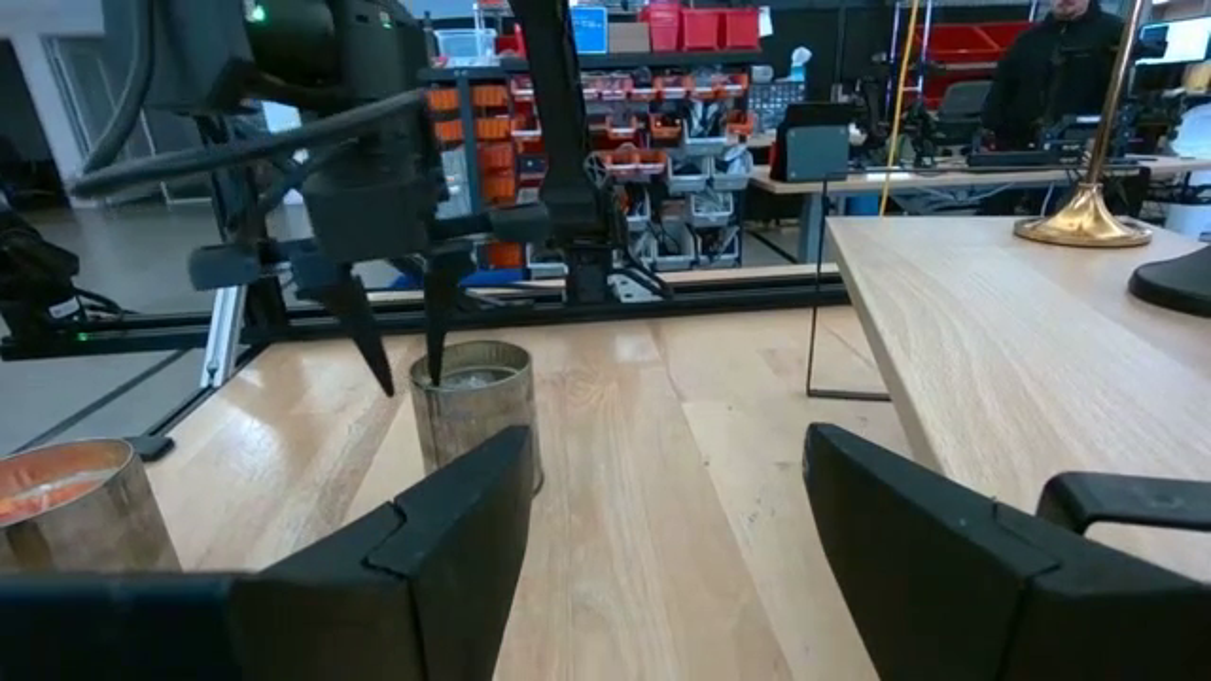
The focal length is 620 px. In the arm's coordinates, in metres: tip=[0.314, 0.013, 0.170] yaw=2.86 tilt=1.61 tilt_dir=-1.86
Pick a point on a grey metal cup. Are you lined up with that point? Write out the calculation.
Grey metal cup: at (477, 405)
Where the gripper would land if lowered straight down: below the picture
Gap right in the picture: about -0.088 m
Gap up in the picture: about 0.222 m
Picture right, in the arm's axes = (cos(yaw), sin(yaw)) = (cos(2.86), sin(2.86)) = (-0.961, 0.278)
Picture up, in the arm's axes = (-sin(yaw), cos(yaw)) = (-0.278, -0.961)
Move = gap right * picture right + gap up * picture up = -0.088 * (-0.961, 0.278) + 0.222 * (-0.278, -0.961) = (0.023, -0.238) m
Target = tip + move = (0.314, 0.013) + (0.023, -0.238) = (0.337, -0.225) m
Distance to move = sqrt(0.023^2 + (-0.238)^2) = 0.239 m
Lined up (within 0.02 m)? 0.239 >= 0.02, so no
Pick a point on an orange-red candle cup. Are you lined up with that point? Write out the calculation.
Orange-red candle cup: at (67, 500)
Where the gripper would land if lowered straight down: below the picture
Gap right in the picture: about -0.246 m
Gap up in the picture: about 0.128 m
Picture right, in the arm's axes = (cos(yaw), sin(yaw)) = (cos(2.86), sin(2.86)) = (-0.961, 0.278)
Picture up, in the arm's axes = (-sin(yaw), cos(yaw)) = (-0.278, -0.961)
Move = gap right * picture right + gap up * picture up = -0.246 * (-0.961, 0.278) + 0.128 * (-0.278, -0.961) = (0.201, -0.191) m
Target = tip + move = (0.314, 0.013) + (0.201, -0.191) = (0.515, -0.178) m
Distance to move = sqrt(0.201^2 + (-0.191)^2) = 0.277 m
Lined up (within 0.02 m)? 0.277 >= 0.02, so no
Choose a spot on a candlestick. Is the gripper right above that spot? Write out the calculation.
Candlestick: at (1083, 226)
Where the gripper would land if lowered straight down: below the picture
Gap right in the picture: about 0.264 m
Gap up in the picture: about 0.252 m
Picture right, in the arm's axes = (cos(yaw), sin(yaw)) = (cos(2.86), sin(2.86)) = (-0.961, 0.278)
Picture up, in the arm's axes = (-sin(yaw), cos(yaw)) = (-0.278, -0.961)
Move = gap right * picture right + gap up * picture up = 0.264 * (-0.961, 0.278) + 0.252 * (-0.278, -0.961) = (-0.324, -0.169) m
Target = tip + move = (0.314, 0.013) + (-0.324, -0.169) = (-0.010, -0.156) m
Distance to move = sqrt((-0.324)^2 + (-0.169)^2) = 0.365 m
Lined up (within 0.02 m)? 0.365 >= 0.02, so no
